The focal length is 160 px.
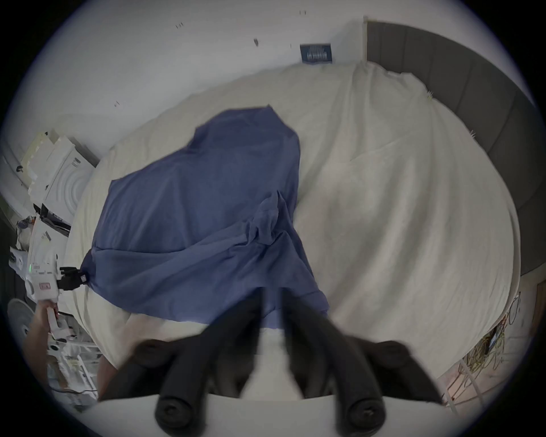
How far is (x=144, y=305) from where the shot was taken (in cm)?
18.2

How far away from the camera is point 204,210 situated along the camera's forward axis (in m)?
0.232

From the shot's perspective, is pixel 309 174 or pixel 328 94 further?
pixel 328 94

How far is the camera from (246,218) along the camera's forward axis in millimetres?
210

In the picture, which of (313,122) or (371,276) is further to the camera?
(313,122)

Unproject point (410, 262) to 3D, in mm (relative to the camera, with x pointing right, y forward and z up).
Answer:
(166, 145, -53)

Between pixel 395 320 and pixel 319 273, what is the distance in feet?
0.376

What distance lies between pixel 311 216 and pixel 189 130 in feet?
1.385

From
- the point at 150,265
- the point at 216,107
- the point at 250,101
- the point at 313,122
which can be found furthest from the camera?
the point at 216,107

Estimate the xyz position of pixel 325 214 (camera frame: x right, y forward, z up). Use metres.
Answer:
(0.066, 0.197, 0.005)

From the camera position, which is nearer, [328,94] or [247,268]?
[247,268]

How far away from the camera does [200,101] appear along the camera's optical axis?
1.632 ft

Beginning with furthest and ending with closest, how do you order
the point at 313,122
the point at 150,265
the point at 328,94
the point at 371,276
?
1. the point at 328,94
2. the point at 313,122
3. the point at 150,265
4. the point at 371,276

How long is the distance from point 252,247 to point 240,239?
18 millimetres

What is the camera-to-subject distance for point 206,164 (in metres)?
0.273

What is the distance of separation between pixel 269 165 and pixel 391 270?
0.735ft

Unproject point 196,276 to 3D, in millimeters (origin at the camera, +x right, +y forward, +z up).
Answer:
(-104, 194, -78)

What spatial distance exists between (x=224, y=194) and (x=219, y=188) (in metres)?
0.017

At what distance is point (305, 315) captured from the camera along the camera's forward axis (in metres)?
0.070

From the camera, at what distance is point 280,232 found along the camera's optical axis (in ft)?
0.627

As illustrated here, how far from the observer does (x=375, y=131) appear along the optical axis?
0.232 meters

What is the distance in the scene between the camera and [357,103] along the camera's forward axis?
0.902ft

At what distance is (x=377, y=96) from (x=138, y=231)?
0.639 meters
